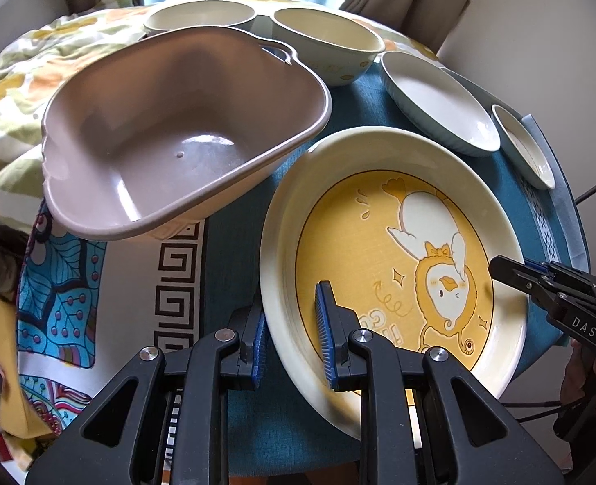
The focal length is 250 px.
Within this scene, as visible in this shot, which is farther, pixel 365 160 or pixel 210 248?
pixel 365 160

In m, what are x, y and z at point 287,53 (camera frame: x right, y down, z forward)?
(-0.007, -0.117, 0.125)

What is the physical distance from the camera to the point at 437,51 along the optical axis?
0.92m

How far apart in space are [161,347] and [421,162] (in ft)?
0.67

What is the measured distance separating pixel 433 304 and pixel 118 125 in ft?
0.81

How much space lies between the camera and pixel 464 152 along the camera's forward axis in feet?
0.67

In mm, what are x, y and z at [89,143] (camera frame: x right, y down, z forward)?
(-137, -61, 113)

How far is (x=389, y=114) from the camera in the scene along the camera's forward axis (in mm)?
220

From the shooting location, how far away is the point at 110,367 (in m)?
0.09

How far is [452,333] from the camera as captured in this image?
13.5 cm

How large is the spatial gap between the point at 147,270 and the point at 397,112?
263 mm

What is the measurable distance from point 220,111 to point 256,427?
0.20 meters

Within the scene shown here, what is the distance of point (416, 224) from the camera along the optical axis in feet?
0.53

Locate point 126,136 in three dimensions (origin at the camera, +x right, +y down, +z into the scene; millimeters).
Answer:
(-125, -74, 140)

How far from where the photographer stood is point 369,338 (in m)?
0.08

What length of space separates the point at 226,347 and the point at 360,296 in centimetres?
8.2

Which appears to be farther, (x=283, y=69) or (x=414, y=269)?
(x=414, y=269)

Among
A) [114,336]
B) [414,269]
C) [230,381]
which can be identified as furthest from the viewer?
[414,269]

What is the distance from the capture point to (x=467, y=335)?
0.449 ft

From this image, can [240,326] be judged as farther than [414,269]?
No

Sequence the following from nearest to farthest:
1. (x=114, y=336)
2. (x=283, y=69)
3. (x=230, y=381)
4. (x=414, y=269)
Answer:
(x=230, y=381)
(x=114, y=336)
(x=283, y=69)
(x=414, y=269)

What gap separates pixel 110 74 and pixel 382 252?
0.22 metres

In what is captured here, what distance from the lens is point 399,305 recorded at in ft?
0.45
